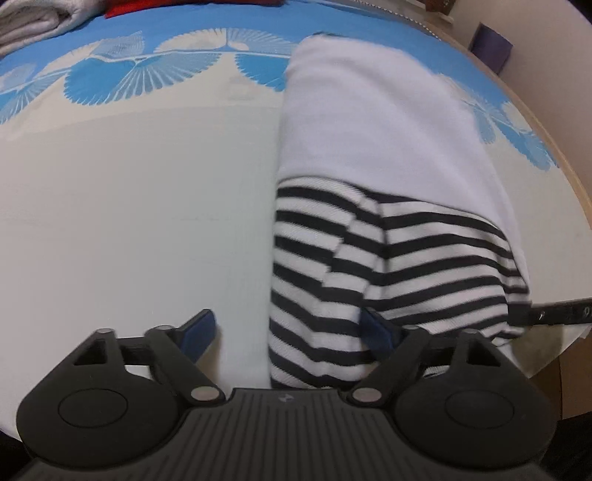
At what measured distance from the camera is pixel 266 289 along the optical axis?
0.189m

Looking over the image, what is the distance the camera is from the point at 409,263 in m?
0.140

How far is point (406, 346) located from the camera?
0.079m

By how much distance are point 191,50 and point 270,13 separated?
35.7 cm

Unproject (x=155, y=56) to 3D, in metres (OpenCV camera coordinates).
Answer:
(-0.225, -0.322, 0.341)

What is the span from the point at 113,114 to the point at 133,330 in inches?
10.27

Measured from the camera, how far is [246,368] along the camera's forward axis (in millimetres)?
160

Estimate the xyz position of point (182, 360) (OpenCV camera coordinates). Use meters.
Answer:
(-0.032, 0.034, 0.074)

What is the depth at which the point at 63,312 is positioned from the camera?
148 millimetres

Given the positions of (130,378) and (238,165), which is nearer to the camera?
(130,378)

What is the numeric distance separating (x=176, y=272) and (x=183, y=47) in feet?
1.415

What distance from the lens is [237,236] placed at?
0.201 meters

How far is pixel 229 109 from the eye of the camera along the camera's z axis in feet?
0.906

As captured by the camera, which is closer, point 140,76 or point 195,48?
point 140,76

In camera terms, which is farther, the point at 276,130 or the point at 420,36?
the point at 420,36

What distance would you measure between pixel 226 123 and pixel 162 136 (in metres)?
0.068

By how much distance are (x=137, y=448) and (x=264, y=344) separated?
136 millimetres

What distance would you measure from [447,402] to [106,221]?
0.788 feet

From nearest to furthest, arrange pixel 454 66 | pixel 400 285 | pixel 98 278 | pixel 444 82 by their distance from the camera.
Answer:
pixel 400 285
pixel 98 278
pixel 444 82
pixel 454 66

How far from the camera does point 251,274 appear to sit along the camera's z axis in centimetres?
19.2

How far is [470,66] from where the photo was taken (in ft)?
2.353

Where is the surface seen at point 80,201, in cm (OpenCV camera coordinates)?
(-18.8, -4.1, 19.3)

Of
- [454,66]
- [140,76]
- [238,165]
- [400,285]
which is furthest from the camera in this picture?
[454,66]
